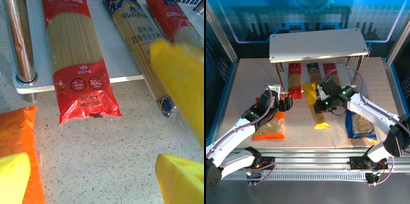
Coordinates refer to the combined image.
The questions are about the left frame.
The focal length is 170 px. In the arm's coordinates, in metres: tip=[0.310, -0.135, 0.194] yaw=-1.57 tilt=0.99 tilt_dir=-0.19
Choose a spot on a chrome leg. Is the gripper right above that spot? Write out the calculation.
Chrome leg: at (20, 42)
Going straight down, the gripper lands at: (60, 179)
Gap right in the image ~ -0.067 m
Gap up in the image ~ 0.118 m
Image right, in the arm's axes = (cos(yaw), sin(yaw)) = (cos(-1.57), sin(-1.57)) = (0.001, -1.000)
Image up, in the arm's axes = (-sin(yaw), cos(yaw)) = (1.000, 0.001)
Move = gap right * image right + gap up * image up = -0.067 * (0.001, -1.000) + 0.118 * (1.000, 0.001) = (0.118, 0.067) m
Goal = tip + move = (0.310, -0.135) + (0.118, 0.067) = (0.428, -0.068) m
Distance to move = sqrt(0.118**2 + 0.067**2) = 0.136 m
Lined up (within 0.02 m)? 0.136 >= 0.02, so no
